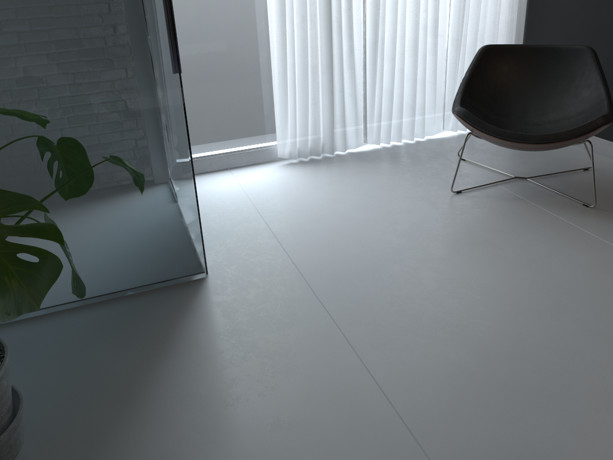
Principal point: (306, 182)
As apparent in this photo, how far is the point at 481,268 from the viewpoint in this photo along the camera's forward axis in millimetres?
2144

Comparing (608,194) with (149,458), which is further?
(608,194)

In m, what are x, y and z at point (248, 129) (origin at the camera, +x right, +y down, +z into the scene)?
(-0.37, -0.34, 3.36)

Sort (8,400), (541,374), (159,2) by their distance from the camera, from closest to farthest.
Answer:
(8,400), (541,374), (159,2)

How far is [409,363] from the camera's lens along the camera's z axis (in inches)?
65.3

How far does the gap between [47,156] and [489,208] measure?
2.00m

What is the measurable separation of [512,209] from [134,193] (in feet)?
5.86

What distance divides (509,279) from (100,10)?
1.76m

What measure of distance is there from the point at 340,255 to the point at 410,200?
0.66 m

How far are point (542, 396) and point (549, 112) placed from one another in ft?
6.07

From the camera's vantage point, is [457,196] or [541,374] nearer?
[541,374]

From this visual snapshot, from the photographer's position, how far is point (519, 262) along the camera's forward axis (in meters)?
2.17

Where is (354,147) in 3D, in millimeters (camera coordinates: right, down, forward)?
(321, -238, 3524)

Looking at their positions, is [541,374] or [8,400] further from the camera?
[541,374]

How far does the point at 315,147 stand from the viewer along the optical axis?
3.42 metres

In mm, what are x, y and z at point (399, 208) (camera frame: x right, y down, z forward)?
(474, 132, 2691)

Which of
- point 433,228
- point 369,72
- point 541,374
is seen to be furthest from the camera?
point 369,72

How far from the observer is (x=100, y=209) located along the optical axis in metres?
1.94

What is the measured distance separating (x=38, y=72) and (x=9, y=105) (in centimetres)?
14

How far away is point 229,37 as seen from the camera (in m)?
3.12

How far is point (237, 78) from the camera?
3220 millimetres

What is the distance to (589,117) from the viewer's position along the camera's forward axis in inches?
106

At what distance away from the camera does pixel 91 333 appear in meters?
1.87
